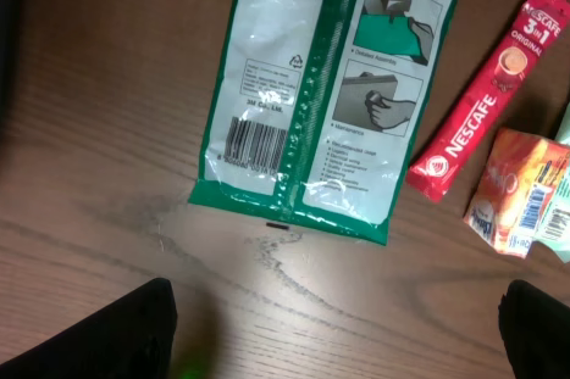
Q: Please say which way the orange packet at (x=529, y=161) must be moved horizontally for it to be centred in this photo.
A: left
Q: After a forward step of 70 mm, would the gripper's fingertips sit beyond the orange packet? Answer yes or no.
A: No.
